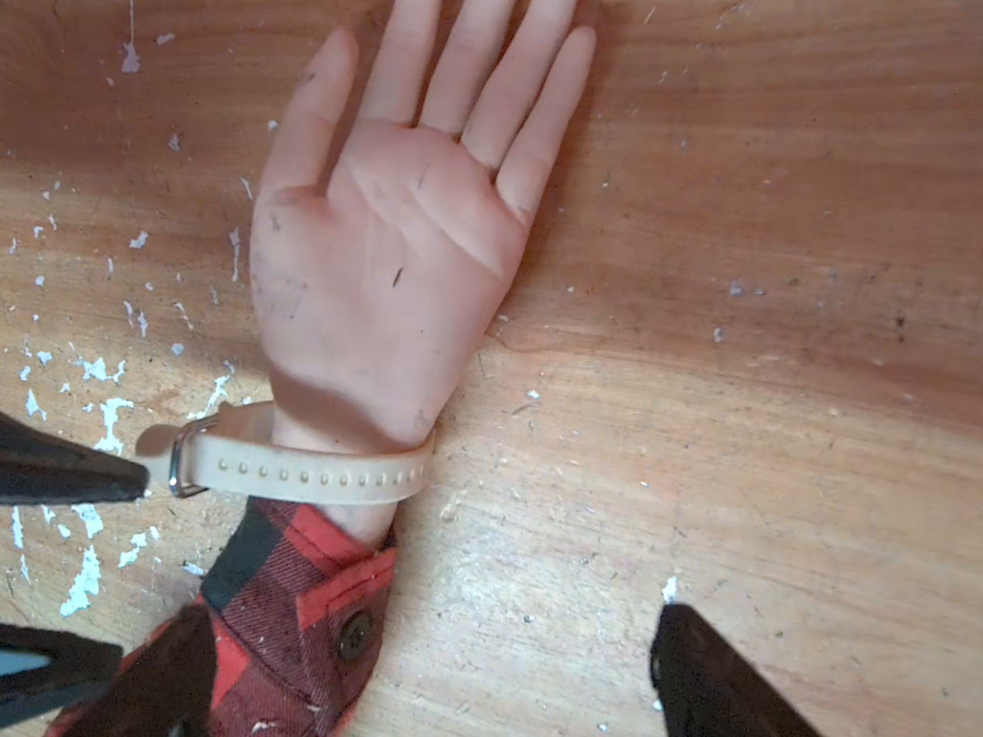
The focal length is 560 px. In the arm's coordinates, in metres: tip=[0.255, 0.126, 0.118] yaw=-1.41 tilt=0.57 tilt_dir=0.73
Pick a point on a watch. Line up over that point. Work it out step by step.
Watch: pixel (314, 474)
Where the gripper would land: (539, 479)
Error right in the picture ≈ -0.059 m
Error up in the picture ≈ 0.009 m
Picture right, in the arm's axes = (cos(yaw), sin(yaw)) = (cos(-1.41), sin(-1.41)) = (0.160, -0.987)
Picture up, in the arm's axes = (-sin(yaw), cos(yaw)) = (0.987, 0.160)
Move = error right · picture right + error up · picture up = -0.059 · (0.160, -0.987) + 0.009 · (0.987, 0.160) = (-0.001, 0.060) m
Goal = tip + move = (0.255, 0.126) + (-0.001, 0.060) = (0.254, 0.186) m
Length of the move = √((-0.001)² + 0.060²) = 0.060 m
Lined up already (within 0.02 m)? 0.060 ≥ 0.02, so no
